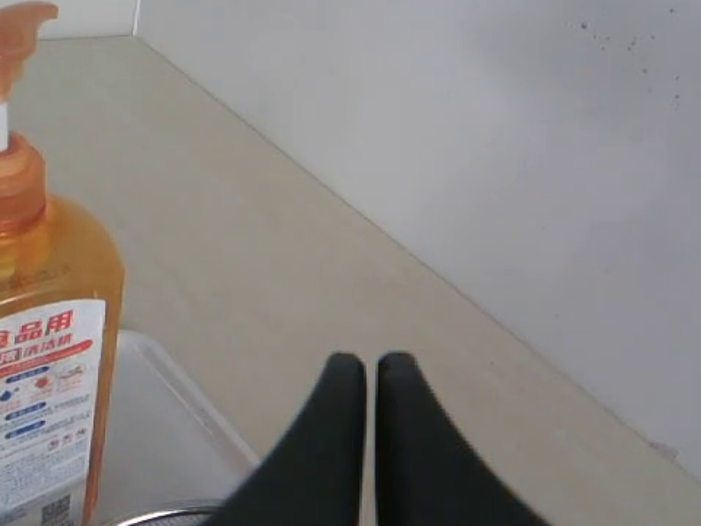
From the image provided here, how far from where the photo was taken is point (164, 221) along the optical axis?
2.300 feet

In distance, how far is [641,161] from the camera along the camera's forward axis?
0.54m

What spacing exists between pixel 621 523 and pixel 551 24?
381 millimetres

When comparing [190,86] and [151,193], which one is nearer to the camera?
[151,193]

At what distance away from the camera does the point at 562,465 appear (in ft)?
1.85

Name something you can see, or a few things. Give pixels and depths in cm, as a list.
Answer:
- pale wall (533,110): 59.0 cm
- bottle (15,329): 29.3 cm

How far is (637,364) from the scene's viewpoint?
1.936ft

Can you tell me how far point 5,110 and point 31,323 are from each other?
0.08 meters

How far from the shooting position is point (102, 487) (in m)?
0.46

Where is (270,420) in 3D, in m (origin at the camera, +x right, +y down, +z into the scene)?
(-0.057, 0.112, 0.533)

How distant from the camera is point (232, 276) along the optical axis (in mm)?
657

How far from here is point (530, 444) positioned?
57.4 centimetres

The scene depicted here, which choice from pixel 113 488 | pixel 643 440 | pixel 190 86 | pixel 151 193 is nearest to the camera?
pixel 113 488

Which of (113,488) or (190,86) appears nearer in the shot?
(113,488)

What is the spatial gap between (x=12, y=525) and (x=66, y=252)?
0.508 ft

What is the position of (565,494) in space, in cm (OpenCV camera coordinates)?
(15.9, 17.0, 54.2)

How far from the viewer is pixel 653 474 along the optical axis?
0.58 m

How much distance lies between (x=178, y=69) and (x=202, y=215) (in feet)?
1.14
